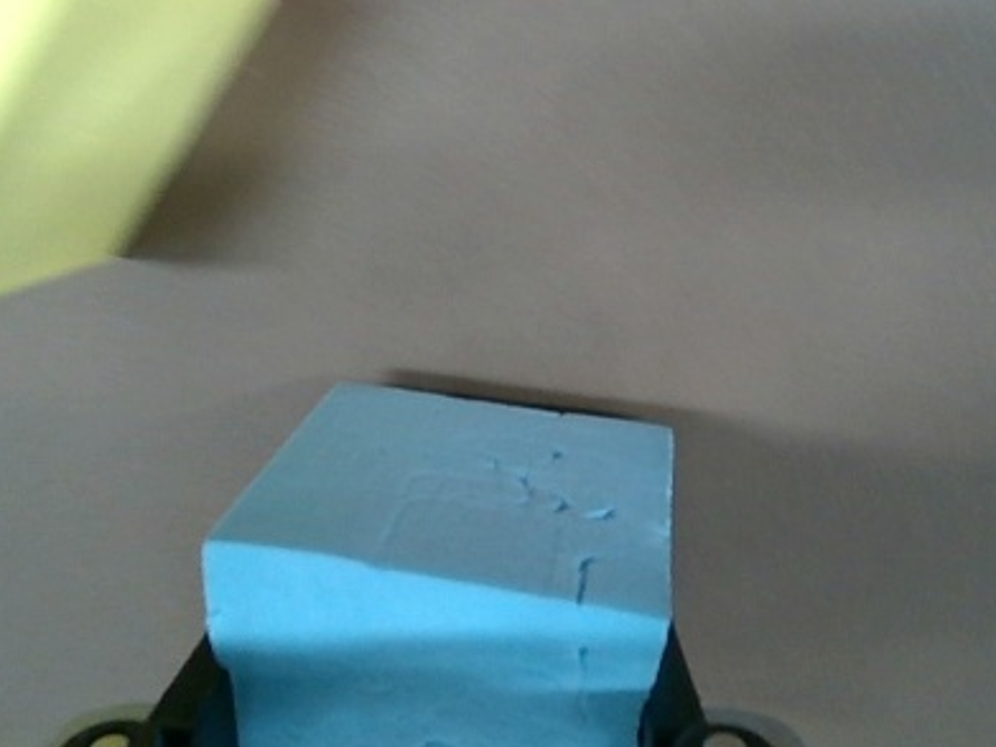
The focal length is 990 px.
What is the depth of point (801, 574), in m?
0.19
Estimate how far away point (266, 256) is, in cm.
19.0
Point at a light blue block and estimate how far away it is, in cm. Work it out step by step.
Position in the image: (436, 585)
Edge pixels: (215, 647), (658, 659)
Apparent size = √((658 − 215)² + (659 − 647)²) = 443 px
Physical size ≈ 6.1 cm
Distance from the camera = focal length × physical size ÷ apparent size = 990 × 6.1 ÷ 443 = 13.6 cm
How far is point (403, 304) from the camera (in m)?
0.19
